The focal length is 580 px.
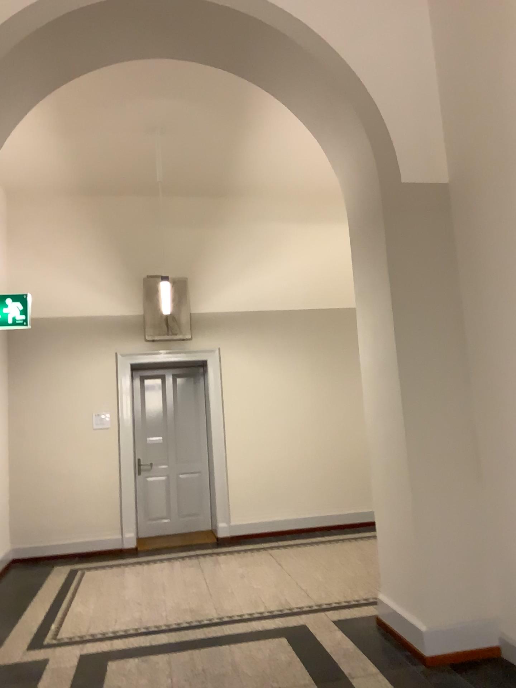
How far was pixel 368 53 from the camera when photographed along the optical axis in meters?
3.97

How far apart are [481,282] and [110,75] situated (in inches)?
134

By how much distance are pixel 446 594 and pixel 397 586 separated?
42cm

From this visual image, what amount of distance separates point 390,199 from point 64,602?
4191 mm

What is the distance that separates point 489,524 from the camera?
362cm

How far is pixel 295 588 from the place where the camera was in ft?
16.3

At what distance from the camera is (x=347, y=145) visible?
414 cm

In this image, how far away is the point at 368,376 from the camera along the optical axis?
3.97 meters

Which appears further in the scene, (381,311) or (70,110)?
(70,110)

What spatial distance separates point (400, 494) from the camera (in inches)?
151

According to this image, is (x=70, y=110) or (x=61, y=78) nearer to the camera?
(x=61, y=78)

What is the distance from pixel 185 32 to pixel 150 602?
4492mm

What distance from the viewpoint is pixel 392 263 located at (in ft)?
12.4

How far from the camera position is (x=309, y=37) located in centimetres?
387

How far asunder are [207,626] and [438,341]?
107 inches

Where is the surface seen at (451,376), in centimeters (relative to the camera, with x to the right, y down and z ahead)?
(124, 22, 372)

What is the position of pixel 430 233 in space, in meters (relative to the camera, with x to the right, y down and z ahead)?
(1.14, -0.72, 3.85)

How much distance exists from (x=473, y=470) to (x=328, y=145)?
2551mm

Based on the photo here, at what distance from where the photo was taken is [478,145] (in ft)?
11.6

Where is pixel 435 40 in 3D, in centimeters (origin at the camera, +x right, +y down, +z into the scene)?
(123, -210, 401)
